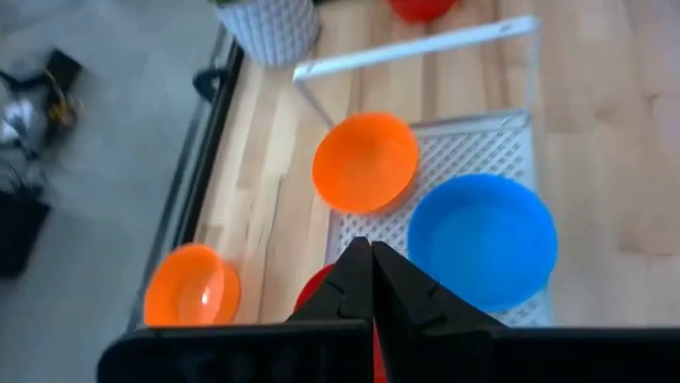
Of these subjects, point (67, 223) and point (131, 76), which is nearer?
point (67, 223)

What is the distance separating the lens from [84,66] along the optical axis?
2.830 metres

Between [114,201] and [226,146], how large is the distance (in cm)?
189.8

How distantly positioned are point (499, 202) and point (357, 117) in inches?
6.89

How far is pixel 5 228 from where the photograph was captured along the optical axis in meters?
1.992

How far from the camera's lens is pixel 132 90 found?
2.431 metres

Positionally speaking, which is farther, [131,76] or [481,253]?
[131,76]

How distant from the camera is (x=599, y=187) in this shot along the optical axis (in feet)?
1.041

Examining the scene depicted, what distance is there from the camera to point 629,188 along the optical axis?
308 mm

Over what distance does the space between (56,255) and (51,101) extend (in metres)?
1.317

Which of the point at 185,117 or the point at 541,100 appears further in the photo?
the point at 185,117

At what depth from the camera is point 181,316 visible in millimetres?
435

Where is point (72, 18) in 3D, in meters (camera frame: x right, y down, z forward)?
(-2.637, -1.717, 3.321)

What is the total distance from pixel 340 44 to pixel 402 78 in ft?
0.434

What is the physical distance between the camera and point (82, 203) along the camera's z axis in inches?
83.91

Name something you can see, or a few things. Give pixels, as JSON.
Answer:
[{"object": "red bowl", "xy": [308, 290]}]

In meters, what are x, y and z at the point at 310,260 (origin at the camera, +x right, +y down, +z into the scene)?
(-0.038, 0.077, 0.406)

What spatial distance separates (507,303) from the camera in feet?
0.879
